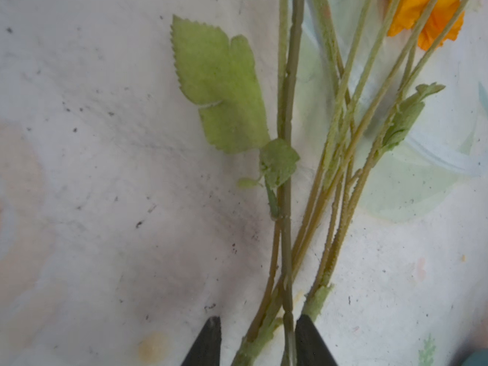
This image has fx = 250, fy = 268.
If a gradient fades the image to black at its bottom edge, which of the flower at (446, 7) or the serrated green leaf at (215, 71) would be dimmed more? the serrated green leaf
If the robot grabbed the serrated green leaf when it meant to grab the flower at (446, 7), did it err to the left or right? left
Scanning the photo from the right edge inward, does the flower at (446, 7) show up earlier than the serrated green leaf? yes
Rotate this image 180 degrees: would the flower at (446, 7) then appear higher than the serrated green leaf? no
